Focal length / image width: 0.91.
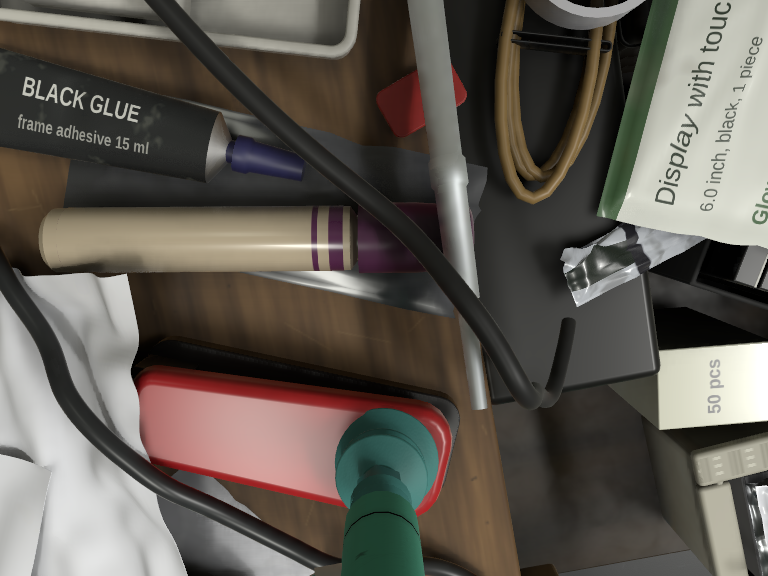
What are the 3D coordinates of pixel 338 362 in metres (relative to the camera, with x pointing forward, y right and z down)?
(0.235, -0.015, 0.025)

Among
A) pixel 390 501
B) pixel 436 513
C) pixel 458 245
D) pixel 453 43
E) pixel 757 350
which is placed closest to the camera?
pixel 390 501

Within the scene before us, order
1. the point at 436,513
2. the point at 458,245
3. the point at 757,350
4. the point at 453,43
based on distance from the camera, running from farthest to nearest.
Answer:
1. the point at 757,350
2. the point at 453,43
3. the point at 436,513
4. the point at 458,245

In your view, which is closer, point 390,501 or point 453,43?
point 390,501

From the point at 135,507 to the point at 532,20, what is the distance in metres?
0.27

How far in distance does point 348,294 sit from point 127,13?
10.8cm

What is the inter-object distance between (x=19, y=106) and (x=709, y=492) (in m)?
0.41

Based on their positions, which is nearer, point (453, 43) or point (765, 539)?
point (453, 43)

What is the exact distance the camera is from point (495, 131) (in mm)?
346

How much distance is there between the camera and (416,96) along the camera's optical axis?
219 millimetres

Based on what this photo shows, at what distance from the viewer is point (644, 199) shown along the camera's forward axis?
339 mm

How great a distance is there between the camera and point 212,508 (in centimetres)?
20.9

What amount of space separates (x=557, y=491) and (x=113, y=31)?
1.570 feet

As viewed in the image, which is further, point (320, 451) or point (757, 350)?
point (757, 350)

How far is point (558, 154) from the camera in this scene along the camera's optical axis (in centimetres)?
34.1

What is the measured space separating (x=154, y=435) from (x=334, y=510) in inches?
2.79

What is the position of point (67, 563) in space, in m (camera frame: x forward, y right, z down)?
(0.225, -0.101, 0.088)

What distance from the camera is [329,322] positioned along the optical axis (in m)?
0.23

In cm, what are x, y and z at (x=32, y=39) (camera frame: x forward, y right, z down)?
(21.9, -10.9, -7.7)

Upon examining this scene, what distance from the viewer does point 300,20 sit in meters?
0.22

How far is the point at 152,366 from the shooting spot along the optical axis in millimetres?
209

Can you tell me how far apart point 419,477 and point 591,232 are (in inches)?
7.89

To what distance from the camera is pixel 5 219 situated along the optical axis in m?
0.23
